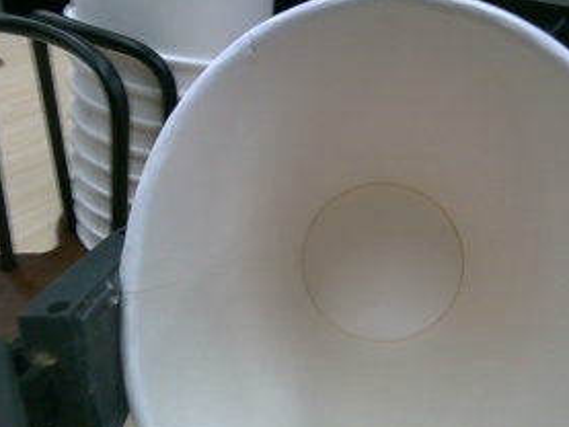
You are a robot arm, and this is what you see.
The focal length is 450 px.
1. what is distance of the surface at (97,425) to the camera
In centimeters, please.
The surface at (97,425) sits about 6.8 cm away.
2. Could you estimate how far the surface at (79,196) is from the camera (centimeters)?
22.1 cm.
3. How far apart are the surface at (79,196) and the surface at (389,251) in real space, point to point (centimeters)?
It's about 16.4 cm.
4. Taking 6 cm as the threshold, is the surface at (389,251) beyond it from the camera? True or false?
true
